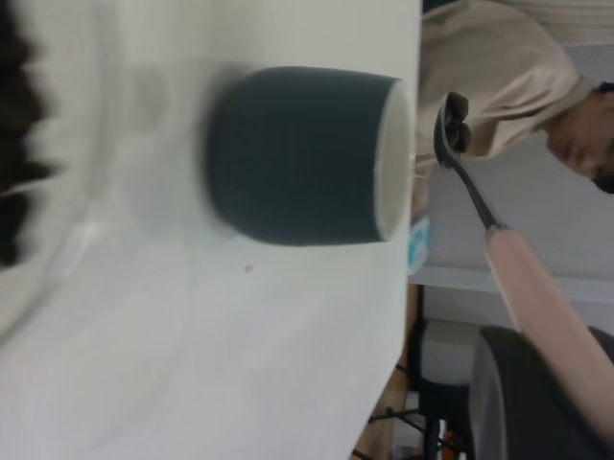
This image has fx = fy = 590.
Measured across, the cup comes to 0.114 m.
Checking the cup against the person, the one with less depth is the cup.
The direct distance between the cup near (297, 154) and the person near (508, 86) works out to 0.892 m.
